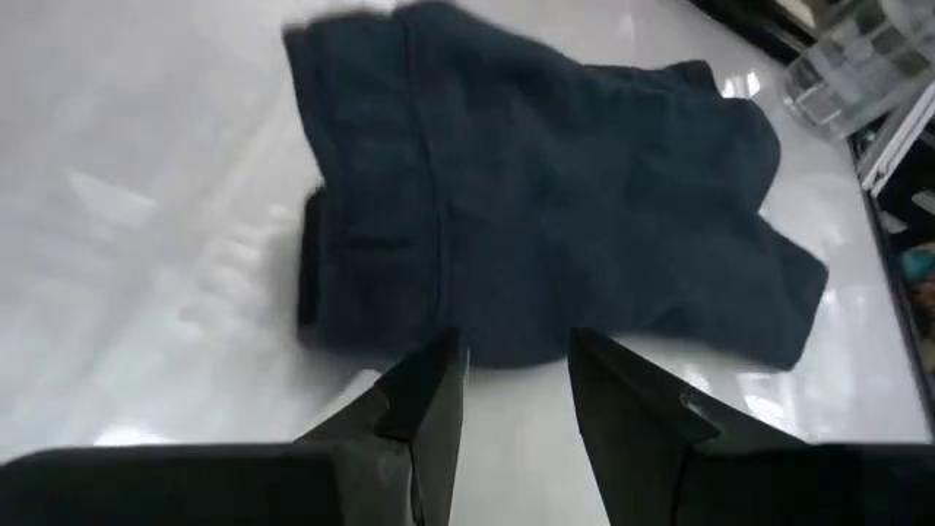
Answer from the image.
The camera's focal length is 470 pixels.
Along the approach direction, how far is the dark blue-black garment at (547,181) past the fingertips? A rough figure will do.
about 0.14 m
The dark blue-black garment left of the gripper? Return a boolean.
false
Does the hand have to go higher or lower in its camera image to point at the dark blue-black garment?
up
